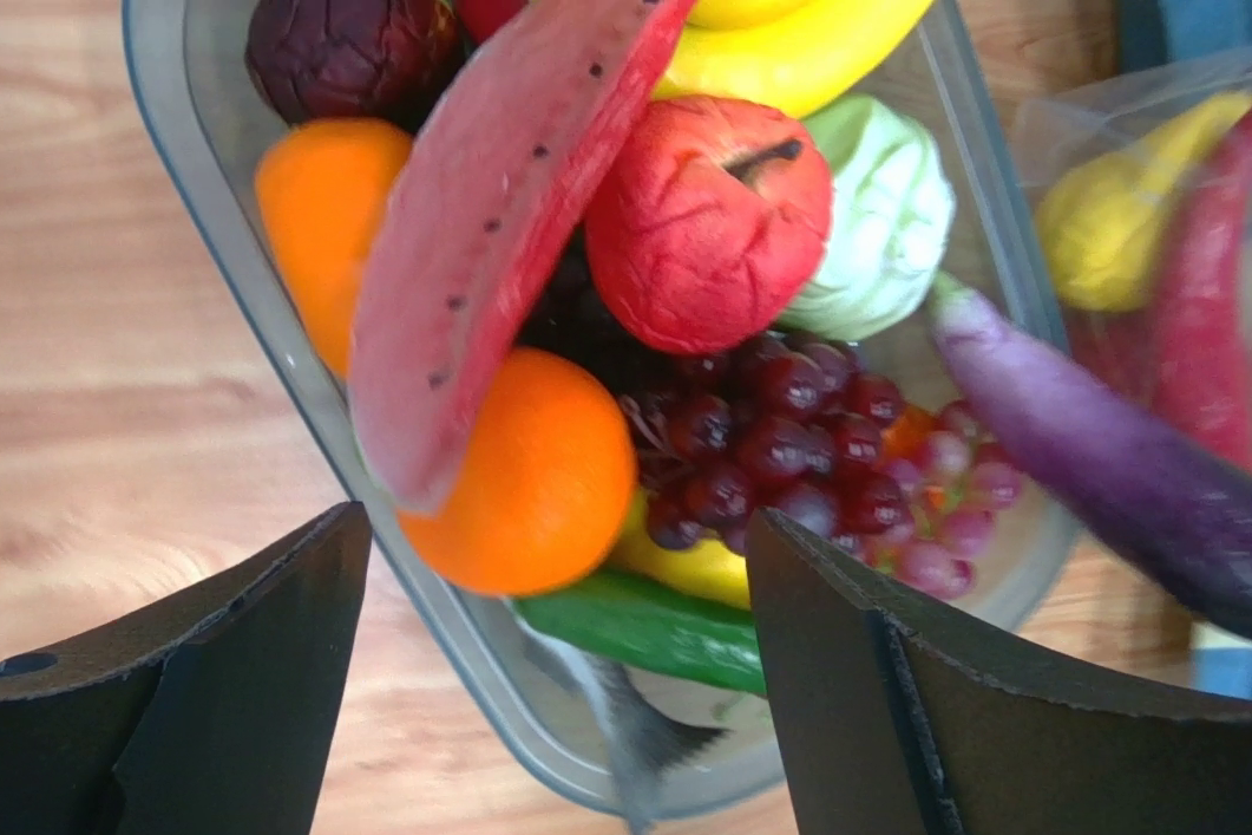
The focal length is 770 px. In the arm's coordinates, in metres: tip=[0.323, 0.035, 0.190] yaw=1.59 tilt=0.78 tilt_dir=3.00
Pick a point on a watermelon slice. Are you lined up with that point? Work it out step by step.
Watermelon slice: at (528, 128)
Spot straight below the gripper: (524, 478)
Error right in the image ≈ -0.001 m
Error up in the image ≈ 0.087 m
Image right, in the arm's axes = (cos(yaw), sin(yaw)) = (cos(1.59), sin(1.59)) = (-0.019, 1.000)
Image up, in the arm's axes = (-sin(yaw), cos(yaw)) = (-1.000, -0.019)
Move = error right * image right + error up * image up = -0.001 * (-0.019, 1.000) + 0.087 * (-1.000, -0.019) = (-0.087, -0.003) m
New position = tip + move = (0.323, 0.035) + (-0.087, -0.003) = (0.236, 0.032) m
Distance to move = sqrt((-0.087)^2 + (-0.003)^2) = 0.087 m
Lined up (within 0.02 m)? 0.087 >= 0.02, so no
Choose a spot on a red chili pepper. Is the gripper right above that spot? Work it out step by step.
Red chili pepper: at (1204, 387)
Spot straight below the gripper: (524, 478)
Error right in the image ≈ 0.257 m
Error up in the image ≈ 0.023 m
Image right, in the arm's axes = (cos(yaw), sin(yaw)) = (cos(1.59), sin(1.59)) = (-0.019, 1.000)
Image up, in the arm's axes = (-sin(yaw), cos(yaw)) = (-1.000, -0.019)
Move = error right * image right + error up * image up = 0.257 * (-0.019, 1.000) + 0.023 * (-1.000, -0.019) = (-0.028, 0.257) m
New position = tip + move = (0.323, 0.035) + (-0.028, 0.257) = (0.295, 0.292) m
Distance to move = sqrt((-0.028)^2 + 0.257^2) = 0.259 m
Lined up (within 0.02 m)? 0.259 >= 0.02, so no
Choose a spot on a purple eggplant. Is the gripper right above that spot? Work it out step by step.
Purple eggplant: at (1193, 521)
Spot straight below the gripper: (524, 478)
Error right in the image ≈ 0.204 m
Error up in the image ≈ -0.015 m
Image right, in the arm's axes = (cos(yaw), sin(yaw)) = (cos(1.59), sin(1.59)) = (-0.019, 1.000)
Image up, in the arm's axes = (-sin(yaw), cos(yaw)) = (-1.000, -0.019)
Move = error right * image right + error up * image up = 0.204 * (-0.019, 1.000) + (-0.015) * (-1.000, -0.019) = (0.011, 0.204) m
New position = tip + move = (0.323, 0.035) + (0.011, 0.204) = (0.334, 0.239) m
Distance to move = sqrt(0.011^2 + 0.204^2) = 0.204 m
Lined up (within 0.02 m)? 0.204 >= 0.02, so no
